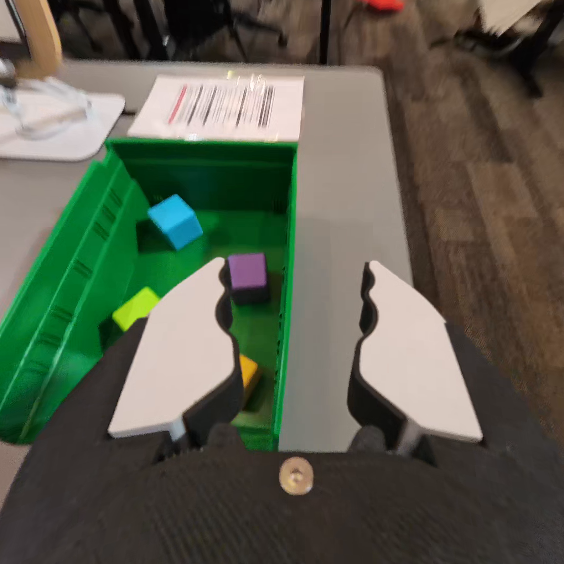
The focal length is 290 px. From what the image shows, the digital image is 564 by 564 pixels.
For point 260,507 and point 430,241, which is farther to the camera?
point 430,241

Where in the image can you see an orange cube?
[248, 376]

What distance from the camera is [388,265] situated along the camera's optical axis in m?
0.343

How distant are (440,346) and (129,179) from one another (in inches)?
15.02

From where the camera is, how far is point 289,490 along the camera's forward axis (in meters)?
0.051

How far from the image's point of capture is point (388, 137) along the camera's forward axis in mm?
452

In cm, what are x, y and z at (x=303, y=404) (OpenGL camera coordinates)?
(2.2, -11.8, -27.9)

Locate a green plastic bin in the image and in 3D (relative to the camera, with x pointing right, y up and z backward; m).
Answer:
(67,287), at (-0.193, -0.004, -0.273)

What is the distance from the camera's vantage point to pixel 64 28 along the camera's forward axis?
2140 mm

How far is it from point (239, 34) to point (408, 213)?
6.246 feet

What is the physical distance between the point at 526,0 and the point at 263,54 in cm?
156.2

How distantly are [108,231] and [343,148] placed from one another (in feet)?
1.144

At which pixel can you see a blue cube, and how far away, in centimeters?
(175, 220), 33.6 centimeters

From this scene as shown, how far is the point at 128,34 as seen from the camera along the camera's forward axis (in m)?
1.781

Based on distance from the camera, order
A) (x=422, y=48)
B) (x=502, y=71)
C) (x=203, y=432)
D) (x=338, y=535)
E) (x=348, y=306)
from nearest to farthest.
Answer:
(x=338, y=535) → (x=203, y=432) → (x=348, y=306) → (x=502, y=71) → (x=422, y=48)

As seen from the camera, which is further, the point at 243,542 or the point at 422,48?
the point at 422,48

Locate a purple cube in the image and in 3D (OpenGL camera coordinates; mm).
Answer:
(248, 277), at (-33, 6, -296)

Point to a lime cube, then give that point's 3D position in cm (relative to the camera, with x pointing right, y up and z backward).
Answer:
[134, 307], at (-14.1, -2.4, -28.7)

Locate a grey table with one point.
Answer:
(341, 194)

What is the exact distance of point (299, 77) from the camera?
0.543 m

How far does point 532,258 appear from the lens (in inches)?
43.51

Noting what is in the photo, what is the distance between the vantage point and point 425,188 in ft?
4.312

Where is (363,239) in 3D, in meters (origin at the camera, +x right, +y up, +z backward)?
(0.107, 0.056, -0.364)
